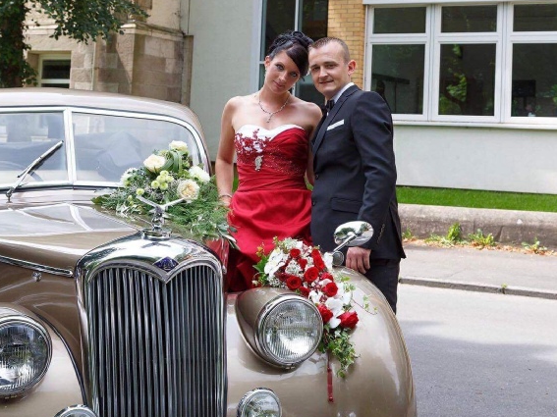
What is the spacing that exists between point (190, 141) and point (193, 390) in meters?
2.05

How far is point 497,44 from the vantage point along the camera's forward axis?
16.6m

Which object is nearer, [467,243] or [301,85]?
[467,243]

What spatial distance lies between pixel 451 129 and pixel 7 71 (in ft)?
28.7

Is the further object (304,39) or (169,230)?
(304,39)

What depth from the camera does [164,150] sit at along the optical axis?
4507 mm

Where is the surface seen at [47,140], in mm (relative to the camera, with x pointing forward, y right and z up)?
(4418, -1192, 350)

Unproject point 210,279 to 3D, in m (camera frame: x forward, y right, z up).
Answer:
(3.48, -0.28, -0.29)

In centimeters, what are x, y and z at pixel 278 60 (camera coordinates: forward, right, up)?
(484, 0, 84)

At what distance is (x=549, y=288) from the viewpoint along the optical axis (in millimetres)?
10212

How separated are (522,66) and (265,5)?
5.84 metres

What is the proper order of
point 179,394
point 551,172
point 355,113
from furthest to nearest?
1. point 551,172
2. point 355,113
3. point 179,394

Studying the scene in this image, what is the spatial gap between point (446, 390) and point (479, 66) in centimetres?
1196

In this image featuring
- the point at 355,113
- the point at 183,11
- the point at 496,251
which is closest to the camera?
the point at 355,113

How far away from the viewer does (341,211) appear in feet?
14.3

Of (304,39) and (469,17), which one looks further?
(469,17)

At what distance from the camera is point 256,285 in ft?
13.2

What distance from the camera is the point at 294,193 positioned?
481cm

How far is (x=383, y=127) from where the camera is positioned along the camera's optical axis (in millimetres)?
4290

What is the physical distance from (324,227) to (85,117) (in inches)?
56.2

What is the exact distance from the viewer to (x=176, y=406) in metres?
3.36

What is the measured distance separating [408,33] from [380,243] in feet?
44.9

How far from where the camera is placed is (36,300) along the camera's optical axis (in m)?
3.49
